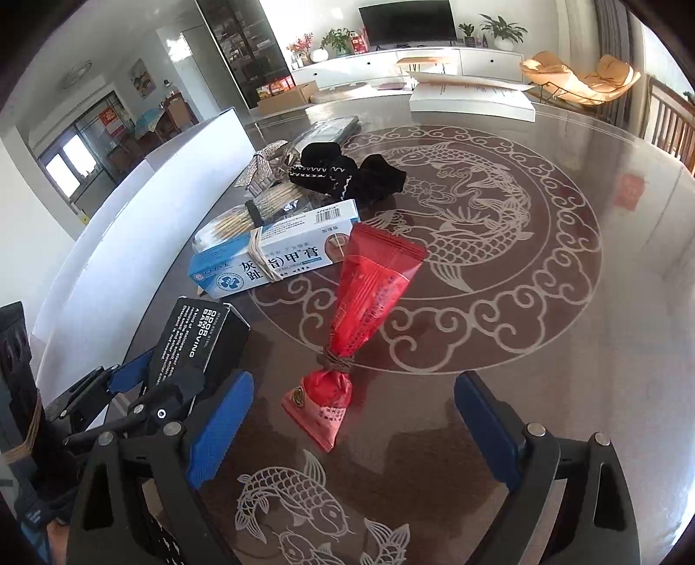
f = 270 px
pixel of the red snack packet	<369, 296>
